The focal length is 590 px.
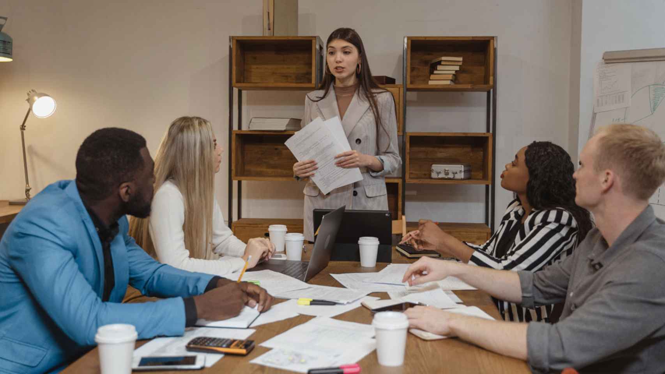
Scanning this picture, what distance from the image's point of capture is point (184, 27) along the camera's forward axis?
14.9ft

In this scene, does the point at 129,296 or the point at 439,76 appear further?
the point at 439,76

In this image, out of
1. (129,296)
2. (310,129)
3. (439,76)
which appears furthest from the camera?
(439,76)

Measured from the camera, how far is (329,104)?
3.12 meters

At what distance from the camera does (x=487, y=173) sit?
13.3 feet

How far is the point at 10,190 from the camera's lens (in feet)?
15.4

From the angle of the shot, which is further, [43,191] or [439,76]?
[439,76]

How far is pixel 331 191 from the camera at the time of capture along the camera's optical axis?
3025 mm

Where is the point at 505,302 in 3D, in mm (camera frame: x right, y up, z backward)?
(602, -403, -2061)

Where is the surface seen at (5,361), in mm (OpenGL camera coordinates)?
(-754, -403, -1363)

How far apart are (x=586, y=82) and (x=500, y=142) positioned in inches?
27.7

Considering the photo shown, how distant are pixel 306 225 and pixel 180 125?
3.71 ft

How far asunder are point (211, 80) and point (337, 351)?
3641 millimetres

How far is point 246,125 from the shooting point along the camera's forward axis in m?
4.50

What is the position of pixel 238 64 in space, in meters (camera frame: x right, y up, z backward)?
(-0.67, 0.88, -4.24)

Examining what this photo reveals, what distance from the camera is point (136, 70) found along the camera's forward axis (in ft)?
15.1

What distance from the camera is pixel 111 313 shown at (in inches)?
50.9

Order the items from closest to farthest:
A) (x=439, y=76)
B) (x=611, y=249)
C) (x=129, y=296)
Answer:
1. (x=611, y=249)
2. (x=129, y=296)
3. (x=439, y=76)

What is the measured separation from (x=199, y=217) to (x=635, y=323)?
147cm

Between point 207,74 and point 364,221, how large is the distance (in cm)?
269

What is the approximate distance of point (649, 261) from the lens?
1.25 m

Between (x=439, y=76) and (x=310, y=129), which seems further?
(x=439, y=76)

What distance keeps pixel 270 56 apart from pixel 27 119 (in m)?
2.02
